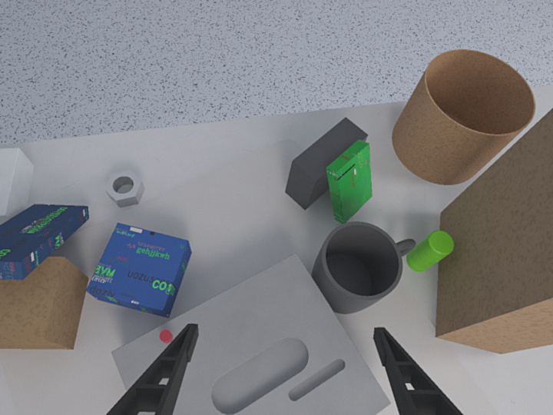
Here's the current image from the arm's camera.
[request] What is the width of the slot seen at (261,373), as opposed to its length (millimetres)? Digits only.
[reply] 35
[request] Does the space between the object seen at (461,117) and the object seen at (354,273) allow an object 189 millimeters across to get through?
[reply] No.
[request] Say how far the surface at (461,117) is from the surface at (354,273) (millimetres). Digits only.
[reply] 312
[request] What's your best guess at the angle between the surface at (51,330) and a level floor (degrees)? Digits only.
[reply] 90
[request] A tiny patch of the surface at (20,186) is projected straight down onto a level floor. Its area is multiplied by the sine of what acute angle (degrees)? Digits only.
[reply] 0
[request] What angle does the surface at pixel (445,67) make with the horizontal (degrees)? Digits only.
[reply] 90
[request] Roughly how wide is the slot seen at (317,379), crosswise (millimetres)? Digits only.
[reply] 11
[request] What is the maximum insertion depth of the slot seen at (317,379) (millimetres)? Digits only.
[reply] 7
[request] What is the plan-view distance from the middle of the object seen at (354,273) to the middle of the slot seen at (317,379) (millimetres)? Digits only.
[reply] 119
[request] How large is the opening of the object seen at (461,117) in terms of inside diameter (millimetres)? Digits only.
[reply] 133
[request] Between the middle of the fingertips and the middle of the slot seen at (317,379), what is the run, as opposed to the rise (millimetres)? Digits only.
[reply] 60
